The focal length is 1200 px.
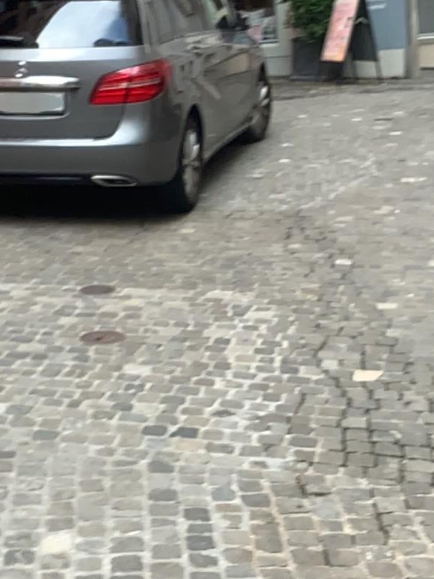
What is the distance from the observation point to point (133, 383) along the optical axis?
4.67 meters

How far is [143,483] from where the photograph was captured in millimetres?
3804

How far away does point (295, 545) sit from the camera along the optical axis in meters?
3.42

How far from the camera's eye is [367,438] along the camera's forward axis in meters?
4.17

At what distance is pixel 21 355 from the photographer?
16.3ft

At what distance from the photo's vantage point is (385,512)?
364 cm
